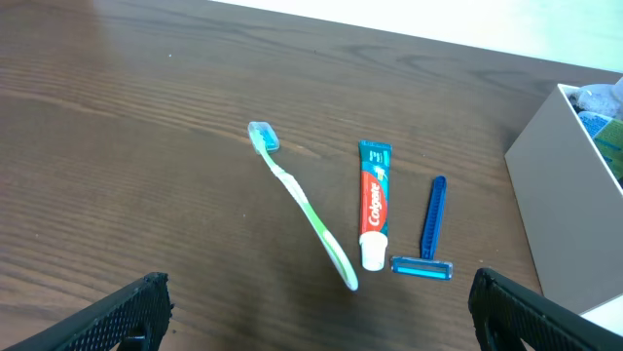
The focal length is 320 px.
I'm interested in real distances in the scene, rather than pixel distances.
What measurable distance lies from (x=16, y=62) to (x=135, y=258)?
0.343 metres

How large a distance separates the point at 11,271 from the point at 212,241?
0.134 meters

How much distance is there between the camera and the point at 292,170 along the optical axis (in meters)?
0.306

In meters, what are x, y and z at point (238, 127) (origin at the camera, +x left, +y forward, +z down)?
(0.081, 0.341, -0.053)

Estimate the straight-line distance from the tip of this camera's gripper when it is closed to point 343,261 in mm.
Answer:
144

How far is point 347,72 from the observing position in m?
0.442

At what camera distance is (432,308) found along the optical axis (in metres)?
0.228

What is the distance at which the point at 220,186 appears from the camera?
11.17 inches

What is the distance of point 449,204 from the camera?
29.7 centimetres

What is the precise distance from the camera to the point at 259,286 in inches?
8.91

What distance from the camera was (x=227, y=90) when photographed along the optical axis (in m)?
0.386

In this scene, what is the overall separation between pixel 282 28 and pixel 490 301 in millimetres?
521

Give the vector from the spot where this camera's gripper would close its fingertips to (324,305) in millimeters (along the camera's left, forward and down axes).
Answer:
(-9, 127, 57)

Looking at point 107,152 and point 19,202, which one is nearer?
point 19,202

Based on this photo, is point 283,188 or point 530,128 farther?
point 530,128

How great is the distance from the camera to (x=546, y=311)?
6.7cm

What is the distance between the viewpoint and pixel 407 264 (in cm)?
24.3

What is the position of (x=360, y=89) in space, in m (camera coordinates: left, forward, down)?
(-0.061, 0.416, -0.114)

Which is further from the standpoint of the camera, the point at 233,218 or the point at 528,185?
the point at 528,185

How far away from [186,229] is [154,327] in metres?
0.172

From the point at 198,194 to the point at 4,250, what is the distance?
0.137m

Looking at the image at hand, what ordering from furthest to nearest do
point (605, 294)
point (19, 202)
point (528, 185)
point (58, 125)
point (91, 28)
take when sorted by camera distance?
point (91, 28), point (58, 125), point (528, 185), point (19, 202), point (605, 294)

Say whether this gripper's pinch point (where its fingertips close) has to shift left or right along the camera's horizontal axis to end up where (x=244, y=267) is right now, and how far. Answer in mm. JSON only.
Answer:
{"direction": "left", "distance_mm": 50}

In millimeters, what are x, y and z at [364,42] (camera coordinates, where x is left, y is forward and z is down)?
(-82, 513, -217)

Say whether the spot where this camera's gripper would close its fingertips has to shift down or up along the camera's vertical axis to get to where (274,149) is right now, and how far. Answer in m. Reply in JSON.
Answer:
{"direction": "up", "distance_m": 0.061}

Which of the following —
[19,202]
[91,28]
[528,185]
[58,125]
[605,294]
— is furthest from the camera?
[91,28]

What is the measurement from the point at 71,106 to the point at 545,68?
679mm
